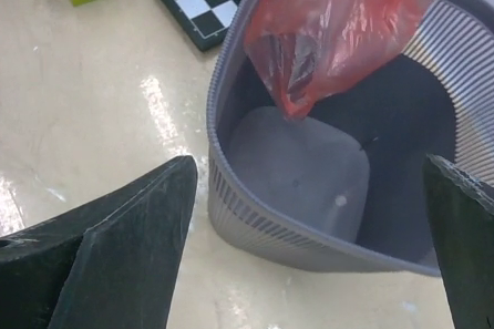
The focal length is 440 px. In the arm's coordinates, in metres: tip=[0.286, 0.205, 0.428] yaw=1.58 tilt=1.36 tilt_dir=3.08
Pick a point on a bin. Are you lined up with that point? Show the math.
Bin: pixel (270, 212)
Going straight down, the gripper lands at: (206, 283)
Offset right in the picture ≈ 0.011 m
Offset up in the picture ≈ 0.013 m
Picture right, in the arm's axes = (cos(yaw), sin(yaw)) = (cos(1.58), sin(1.58)) = (-0.009, 1.000)
Picture up, in the arm's axes = (-sin(yaw), cos(yaw)) = (-1.000, -0.009)
Move = offset right * picture right + offset up * picture up = 0.011 * (-0.009, 1.000) + 0.013 * (-1.000, -0.009) = (-0.013, 0.011) m
Target = tip + move = (0.286, 0.205) + (-0.013, 0.011) = (0.273, 0.216) m
Distance to move = sqrt((-0.013)^2 + 0.011^2) = 0.017 m
Lined up (within 0.02 m)? 0.017 < 0.02, so yes
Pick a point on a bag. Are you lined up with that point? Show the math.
Bag: pixel (376, 7)
Going straight down, the gripper lands at: (206, 283)
Offset right in the picture ≈ 0.068 m
Offset up in the picture ≈ 0.146 m
Picture right, in the arm's axes = (cos(yaw), sin(yaw)) = (cos(1.58), sin(1.58)) = (-0.009, 1.000)
Picture up, in the arm's axes = (-sin(yaw), cos(yaw)) = (-1.000, -0.009)
Move = offset right * picture right + offset up * picture up = 0.068 * (-0.009, 1.000) + 0.146 * (-1.000, -0.009) = (-0.147, 0.067) m
Target = tip + move = (0.286, 0.205) + (-0.147, 0.067) = (0.139, 0.272) m
Distance to move = sqrt((-0.147)^2 + 0.067^2) = 0.162 m
Lined up (within 0.02 m)? 0.162 >= 0.02, so no
